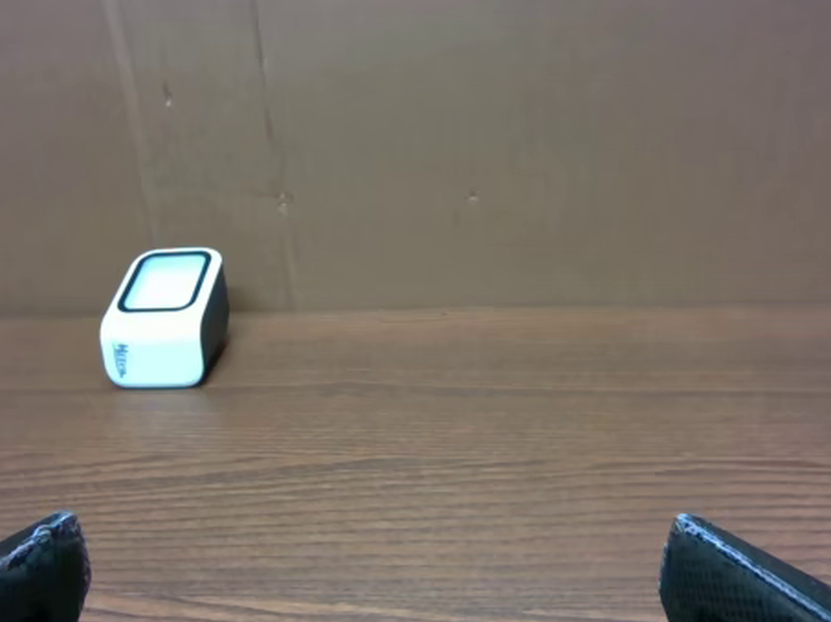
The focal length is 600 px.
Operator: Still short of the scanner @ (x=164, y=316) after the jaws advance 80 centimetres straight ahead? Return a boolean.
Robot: False
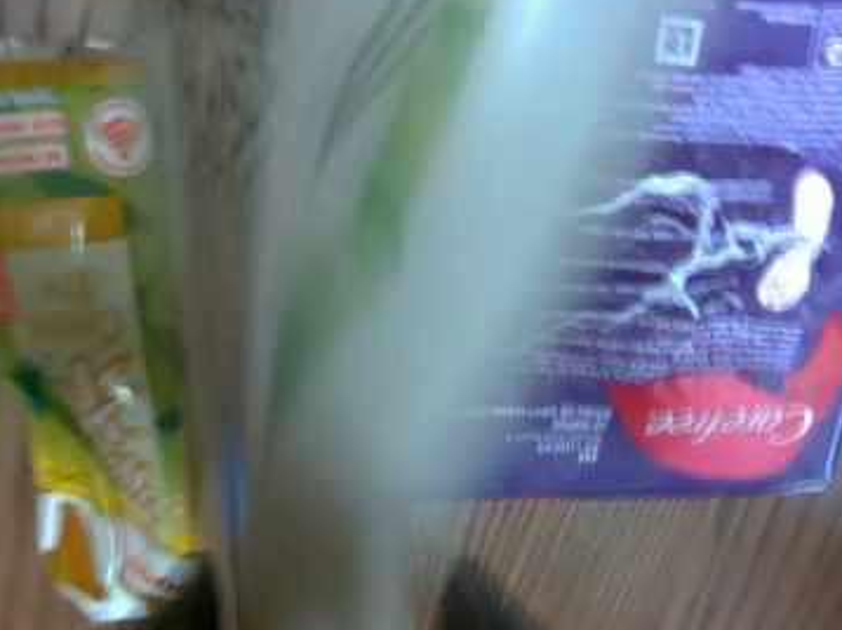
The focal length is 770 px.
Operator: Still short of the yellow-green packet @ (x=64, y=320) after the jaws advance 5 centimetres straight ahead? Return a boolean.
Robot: True
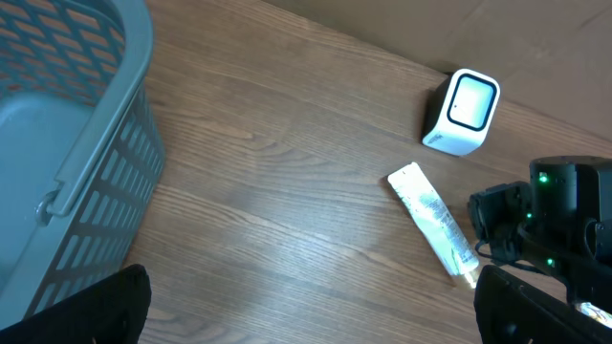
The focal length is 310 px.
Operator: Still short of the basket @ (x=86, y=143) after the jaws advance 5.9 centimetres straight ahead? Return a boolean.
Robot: True
